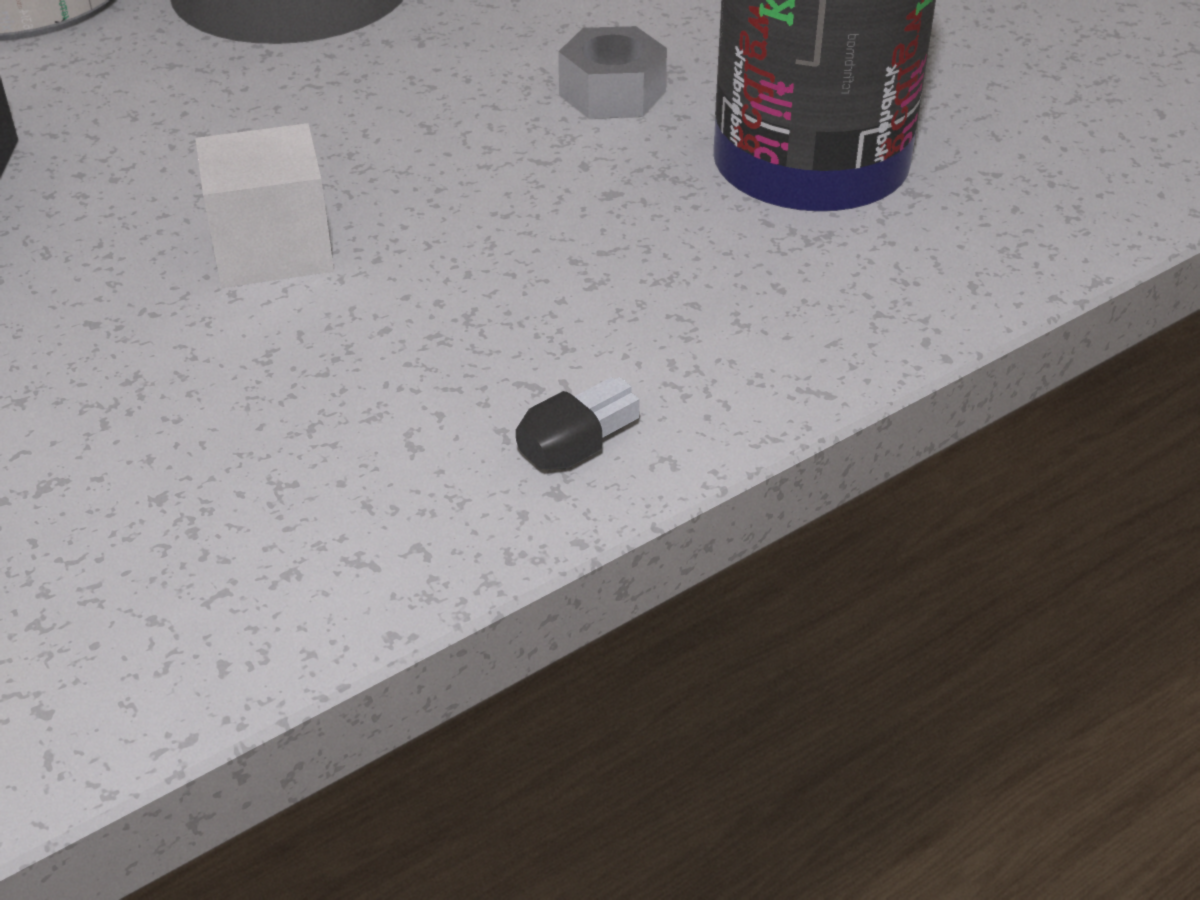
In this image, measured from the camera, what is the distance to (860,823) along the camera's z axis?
4.496 feet

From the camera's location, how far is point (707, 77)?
56.9 centimetres

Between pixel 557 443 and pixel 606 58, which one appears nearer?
pixel 557 443

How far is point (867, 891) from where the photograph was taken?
1.322m

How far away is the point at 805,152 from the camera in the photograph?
49.4 cm

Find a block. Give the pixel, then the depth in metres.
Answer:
[264,205], 0.463 metres

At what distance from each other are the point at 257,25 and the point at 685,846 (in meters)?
0.932

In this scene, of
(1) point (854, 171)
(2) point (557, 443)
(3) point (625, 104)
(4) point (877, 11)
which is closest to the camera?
(2) point (557, 443)

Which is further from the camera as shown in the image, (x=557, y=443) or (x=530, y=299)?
(x=530, y=299)

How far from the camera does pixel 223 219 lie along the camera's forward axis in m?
0.463

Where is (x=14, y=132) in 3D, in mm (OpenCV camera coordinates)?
(-193, -105, 533)

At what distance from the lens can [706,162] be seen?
1.733ft

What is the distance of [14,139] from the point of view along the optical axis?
1.750 ft

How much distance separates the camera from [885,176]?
1.663 ft

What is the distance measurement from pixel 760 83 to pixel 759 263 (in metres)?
0.054

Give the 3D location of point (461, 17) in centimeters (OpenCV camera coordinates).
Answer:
(-5.1, -16.1, 60.1)

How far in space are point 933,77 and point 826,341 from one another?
0.157m

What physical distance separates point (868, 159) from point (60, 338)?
9.69 inches
